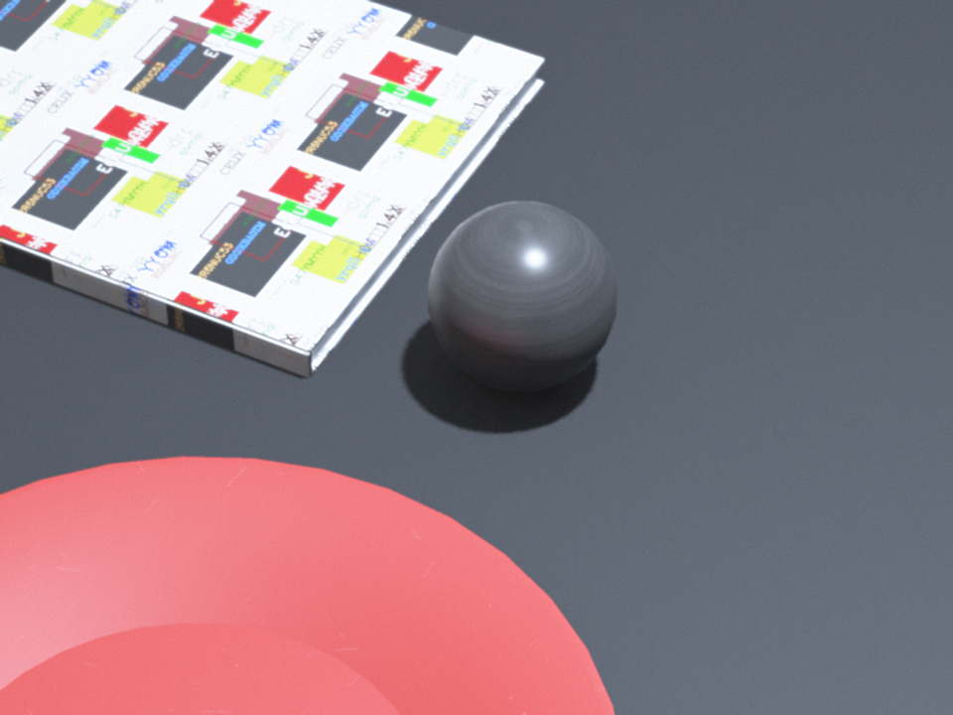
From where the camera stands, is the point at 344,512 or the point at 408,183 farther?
the point at 408,183

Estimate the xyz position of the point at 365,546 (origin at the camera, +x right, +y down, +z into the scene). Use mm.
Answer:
(-31, 53, 868)

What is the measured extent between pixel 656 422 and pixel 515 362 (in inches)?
2.01

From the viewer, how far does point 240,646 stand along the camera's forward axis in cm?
85.5

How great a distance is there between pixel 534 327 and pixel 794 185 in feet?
0.471

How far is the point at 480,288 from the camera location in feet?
2.933

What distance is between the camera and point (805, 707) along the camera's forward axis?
2.768ft

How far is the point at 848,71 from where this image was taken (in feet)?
3.409

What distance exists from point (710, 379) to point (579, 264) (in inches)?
2.54

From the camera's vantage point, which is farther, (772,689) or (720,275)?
(720,275)

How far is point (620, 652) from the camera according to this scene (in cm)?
85.8

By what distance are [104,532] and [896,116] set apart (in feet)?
1.032

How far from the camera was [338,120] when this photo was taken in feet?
3.297

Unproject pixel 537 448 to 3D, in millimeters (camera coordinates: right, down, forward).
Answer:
(18, 27, 914)

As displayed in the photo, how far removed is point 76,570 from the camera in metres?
0.866

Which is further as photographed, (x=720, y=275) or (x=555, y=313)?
(x=720, y=275)

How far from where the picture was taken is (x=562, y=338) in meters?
0.897
